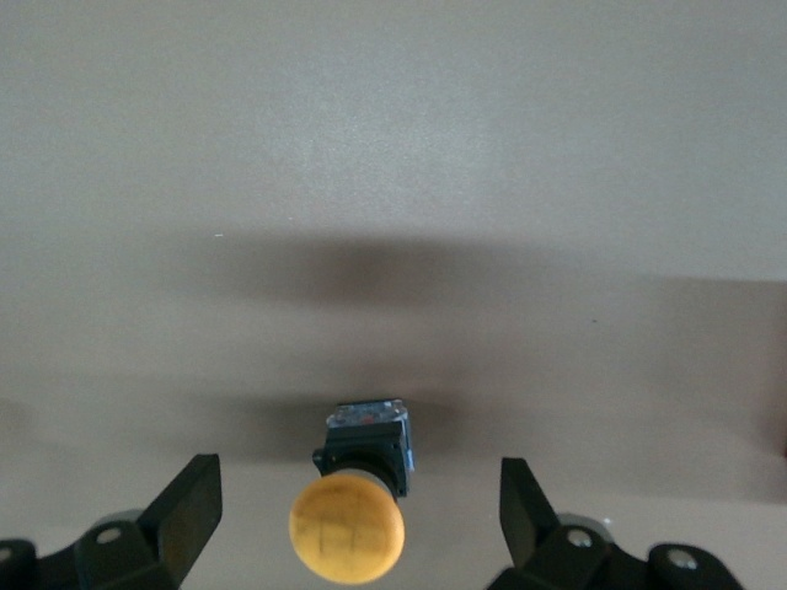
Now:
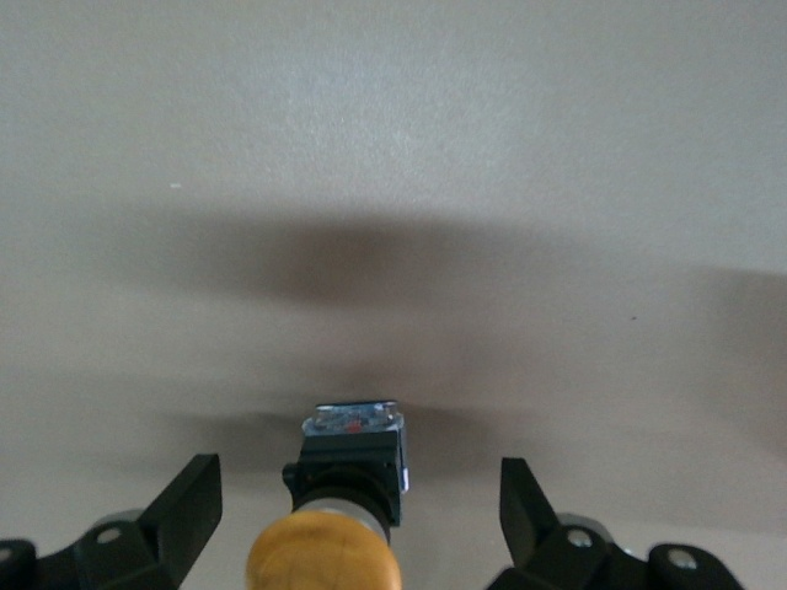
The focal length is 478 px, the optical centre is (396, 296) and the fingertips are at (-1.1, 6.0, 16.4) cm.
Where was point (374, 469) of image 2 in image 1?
[384, 450]
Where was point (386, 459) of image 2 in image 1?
[393, 441]
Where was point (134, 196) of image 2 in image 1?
[174, 226]
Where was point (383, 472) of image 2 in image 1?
[391, 452]
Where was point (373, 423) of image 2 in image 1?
[382, 416]
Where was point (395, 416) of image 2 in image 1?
[400, 410]
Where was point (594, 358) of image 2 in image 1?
[565, 355]
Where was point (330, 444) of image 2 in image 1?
[348, 433]
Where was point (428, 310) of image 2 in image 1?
[425, 317]
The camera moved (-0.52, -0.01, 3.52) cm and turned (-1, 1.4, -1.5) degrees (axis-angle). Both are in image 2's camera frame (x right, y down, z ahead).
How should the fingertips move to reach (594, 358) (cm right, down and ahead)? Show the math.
Match in image 1: (565, 355)
Lens distortion: small
Corrected for the turn = (565, 355) rotated by (1, -1.4, 1.5) degrees = (550, 350)
Disparity in x = 550 − 594 = -44 px
Pixels from centre = 550 − 396 = 154 px
Depth = (focal length × move right − pixels from centre × move ahead) / disparity = (478 × (-0.52) − 154 × 3.52) / (-44) = (-248.56 − 542.08) / (-44) = -790.64 / (-44) = 18.0 cm
Right of the camera = (x − centre x) × depth / focal length = (594 − 396) × 18.0 / 478 = 7.5 cm
Down from the camera = (y − centre y) × depth / focal length = (358 − 296) × 18.0 / 478 = 2.3 cm
From the fingertips = (right, down, depth) − fingertips = (7.5, 2.3, 18.0) − (-1.1, 6.0, 16.4) = (8.6, -3.7, 1.6) cm
Is that point where the fingertips would close? no
